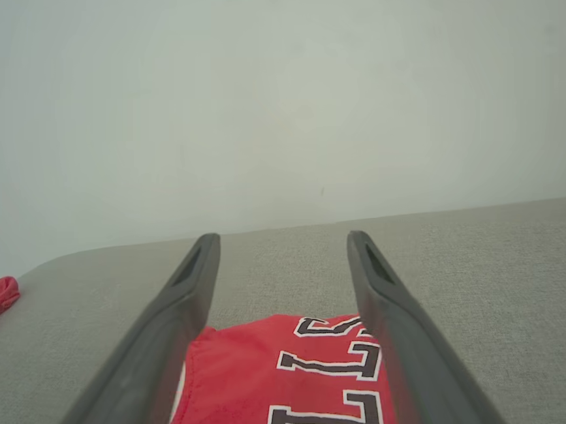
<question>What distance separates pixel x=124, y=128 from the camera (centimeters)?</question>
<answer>67.8 cm.</answer>
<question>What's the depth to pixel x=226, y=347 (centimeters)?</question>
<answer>22.8 cm.</answer>
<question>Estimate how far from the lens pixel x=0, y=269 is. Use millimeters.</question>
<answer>984 mm.</answer>
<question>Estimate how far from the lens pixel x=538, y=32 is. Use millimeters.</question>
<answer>442 mm.</answer>
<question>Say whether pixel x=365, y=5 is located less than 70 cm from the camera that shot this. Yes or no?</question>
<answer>Yes.</answer>
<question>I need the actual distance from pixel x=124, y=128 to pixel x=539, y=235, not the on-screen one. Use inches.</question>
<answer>28.5 in.</answer>
